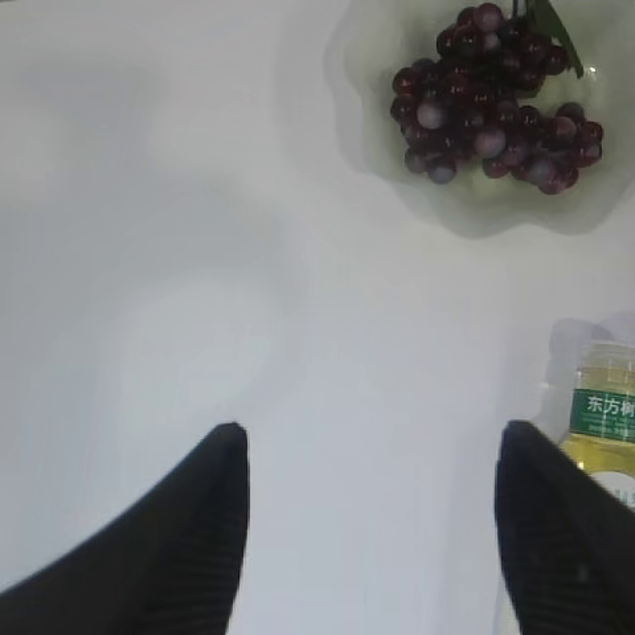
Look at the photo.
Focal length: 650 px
Which direction, left or right in the image, do you nudge the grape at (x=498, y=93) to move it nearer the bottle at (x=610, y=423)?

right

Does nudging the bottle at (x=610, y=423) on its left side, as the camera sees it, move it farther or closer, relative to the grape at (x=498, y=93)?

farther

